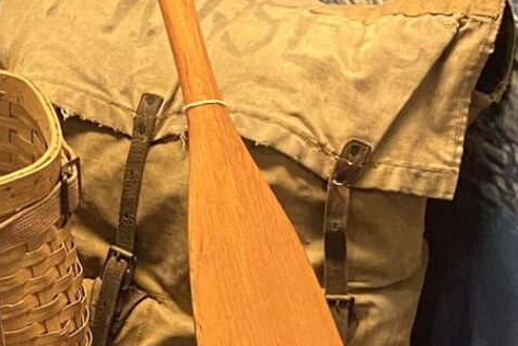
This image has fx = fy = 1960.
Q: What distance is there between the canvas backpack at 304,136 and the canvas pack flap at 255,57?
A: 0.10 m.
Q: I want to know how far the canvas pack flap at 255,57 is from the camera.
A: 1.88 m.
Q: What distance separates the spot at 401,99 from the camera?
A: 1.82 m.
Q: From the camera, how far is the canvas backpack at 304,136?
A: 1.84 m.
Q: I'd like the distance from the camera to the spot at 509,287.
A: 1.92 m.
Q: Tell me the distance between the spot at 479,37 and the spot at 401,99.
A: 0.09 m.
